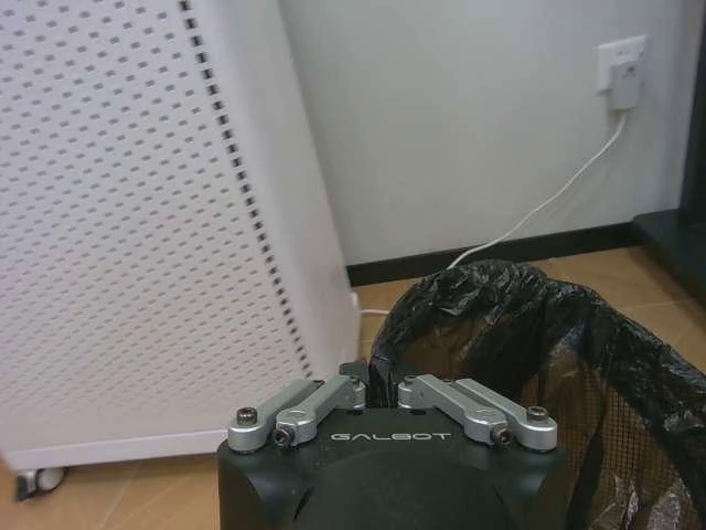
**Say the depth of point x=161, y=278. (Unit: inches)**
19.4 in.

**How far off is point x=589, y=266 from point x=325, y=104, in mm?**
662 mm.

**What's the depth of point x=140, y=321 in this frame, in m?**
0.523 m.

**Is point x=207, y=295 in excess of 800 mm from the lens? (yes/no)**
No.

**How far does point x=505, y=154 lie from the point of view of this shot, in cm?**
90.8 cm.

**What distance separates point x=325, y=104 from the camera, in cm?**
89.4 cm.

